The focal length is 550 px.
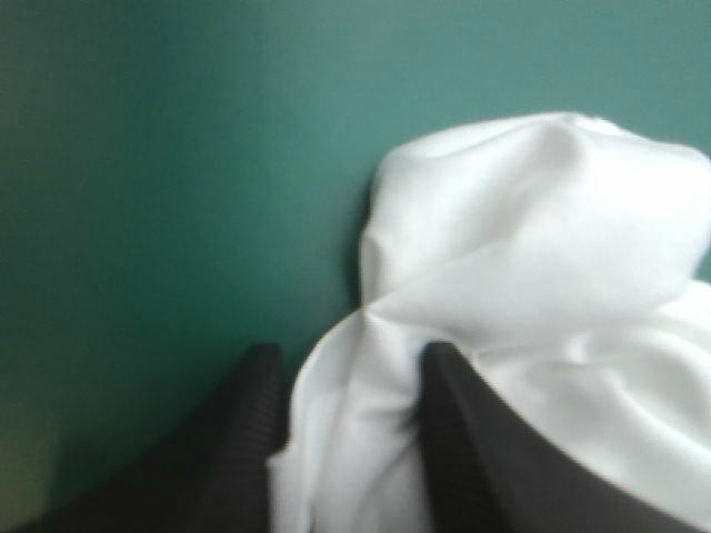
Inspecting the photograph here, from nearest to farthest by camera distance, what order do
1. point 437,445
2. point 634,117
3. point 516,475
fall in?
point 516,475 < point 437,445 < point 634,117

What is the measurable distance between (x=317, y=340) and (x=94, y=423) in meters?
0.05

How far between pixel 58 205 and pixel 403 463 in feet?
0.30

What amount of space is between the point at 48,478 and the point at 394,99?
0.12 metres

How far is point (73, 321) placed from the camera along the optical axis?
12.0 centimetres

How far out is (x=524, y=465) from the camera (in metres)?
0.07

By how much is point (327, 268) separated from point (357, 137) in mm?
34

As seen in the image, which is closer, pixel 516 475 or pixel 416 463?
pixel 516 475

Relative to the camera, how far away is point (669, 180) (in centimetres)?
11.3

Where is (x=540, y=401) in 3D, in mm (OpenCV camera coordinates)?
(38, 33, 111)

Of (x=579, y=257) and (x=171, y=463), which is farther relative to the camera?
(x=579, y=257)

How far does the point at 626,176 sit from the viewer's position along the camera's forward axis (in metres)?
0.11

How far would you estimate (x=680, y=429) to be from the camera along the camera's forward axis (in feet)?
0.36

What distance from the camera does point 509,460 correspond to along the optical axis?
0.244ft

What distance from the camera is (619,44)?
15.0cm

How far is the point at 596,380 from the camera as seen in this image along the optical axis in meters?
0.11

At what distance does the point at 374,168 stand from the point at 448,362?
0.173 ft

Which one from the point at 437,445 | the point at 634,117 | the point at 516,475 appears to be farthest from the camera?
the point at 634,117

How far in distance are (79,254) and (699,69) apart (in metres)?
0.17

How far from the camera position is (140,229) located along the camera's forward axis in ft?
0.41

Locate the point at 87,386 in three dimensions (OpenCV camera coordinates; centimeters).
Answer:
(-5.7, 3.2, 11.9)

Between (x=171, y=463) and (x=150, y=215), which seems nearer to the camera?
(x=171, y=463)

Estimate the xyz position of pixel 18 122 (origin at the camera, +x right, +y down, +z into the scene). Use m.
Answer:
(-0.074, -0.026, 0.124)
